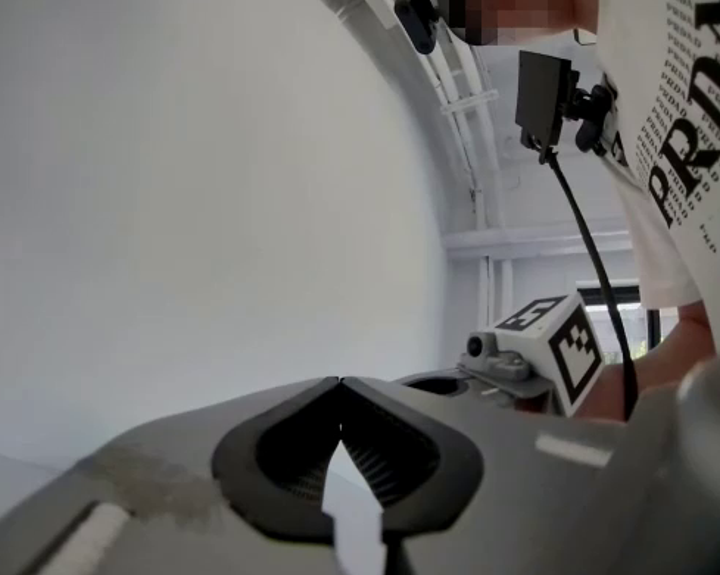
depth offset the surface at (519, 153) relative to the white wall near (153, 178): 161.0 centimeters
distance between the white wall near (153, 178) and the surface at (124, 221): 10.7 centimeters
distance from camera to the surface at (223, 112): 39.0 centimeters
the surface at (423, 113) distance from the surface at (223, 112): 190.9 centimeters
